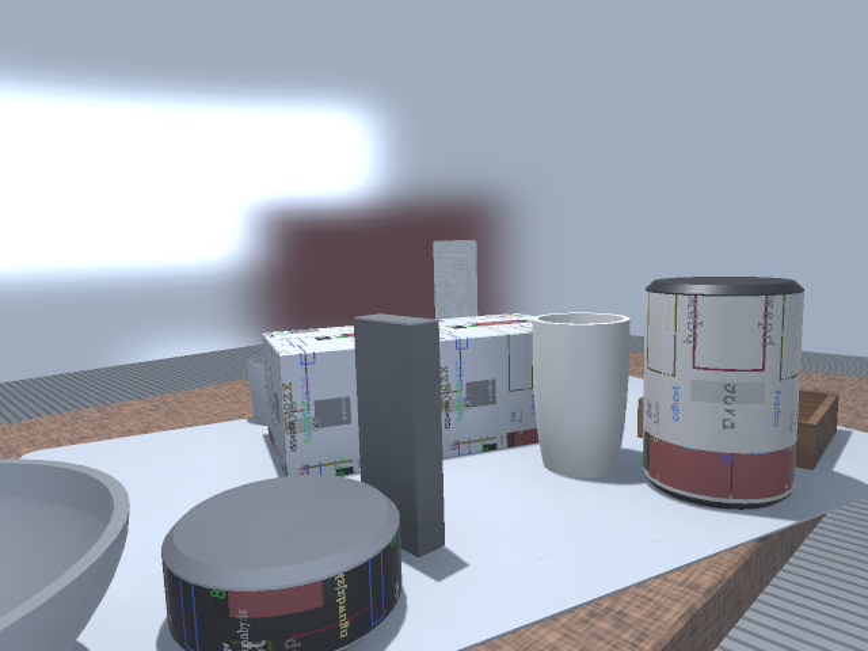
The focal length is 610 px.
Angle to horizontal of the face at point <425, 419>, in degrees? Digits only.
90
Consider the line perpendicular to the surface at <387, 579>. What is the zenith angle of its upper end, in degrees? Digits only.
90
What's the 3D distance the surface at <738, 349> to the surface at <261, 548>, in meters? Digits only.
0.22
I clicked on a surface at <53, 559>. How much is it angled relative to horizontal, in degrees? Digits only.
50
